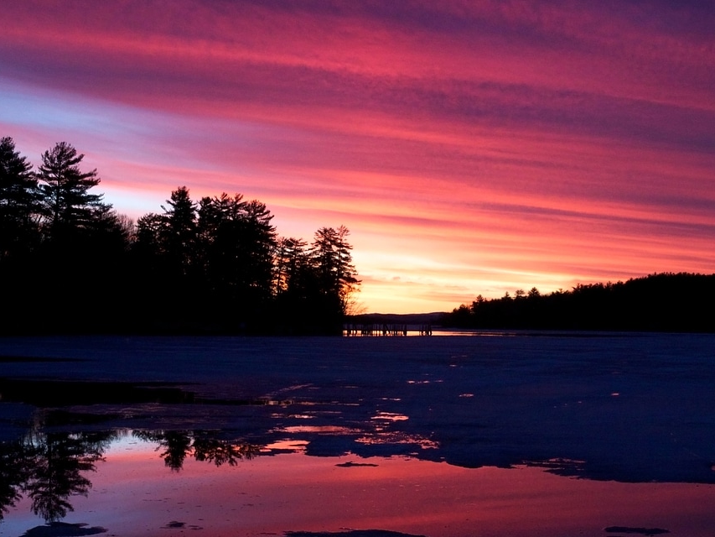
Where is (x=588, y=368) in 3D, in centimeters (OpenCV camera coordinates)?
(732, 317, 2540)

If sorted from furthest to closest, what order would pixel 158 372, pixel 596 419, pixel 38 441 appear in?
pixel 158 372 > pixel 596 419 > pixel 38 441

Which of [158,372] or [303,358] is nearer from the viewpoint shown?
[158,372]

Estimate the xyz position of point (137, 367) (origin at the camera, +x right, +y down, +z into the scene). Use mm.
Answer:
(-6850, 3089, 24710)

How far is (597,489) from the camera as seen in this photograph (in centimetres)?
809

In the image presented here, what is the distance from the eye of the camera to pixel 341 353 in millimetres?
35524

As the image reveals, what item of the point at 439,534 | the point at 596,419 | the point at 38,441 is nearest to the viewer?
the point at 439,534

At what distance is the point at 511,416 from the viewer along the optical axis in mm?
13314

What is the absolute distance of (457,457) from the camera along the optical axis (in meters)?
9.73

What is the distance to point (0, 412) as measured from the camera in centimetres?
1360

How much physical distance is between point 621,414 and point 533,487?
5.96 meters

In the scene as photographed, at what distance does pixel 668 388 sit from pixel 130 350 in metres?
24.7

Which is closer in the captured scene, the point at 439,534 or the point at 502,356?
the point at 439,534

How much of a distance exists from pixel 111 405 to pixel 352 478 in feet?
25.6

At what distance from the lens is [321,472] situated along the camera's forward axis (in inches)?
349

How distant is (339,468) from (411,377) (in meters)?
12.7

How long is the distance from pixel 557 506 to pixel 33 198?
197ft

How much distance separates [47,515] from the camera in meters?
6.97

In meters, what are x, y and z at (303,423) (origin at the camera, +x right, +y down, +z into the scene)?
(-0.86, 2.45, 12.63)

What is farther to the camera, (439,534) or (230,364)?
(230,364)

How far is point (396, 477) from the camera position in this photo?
341 inches

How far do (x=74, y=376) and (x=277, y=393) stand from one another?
23.6 ft

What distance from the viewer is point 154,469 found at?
8997 millimetres
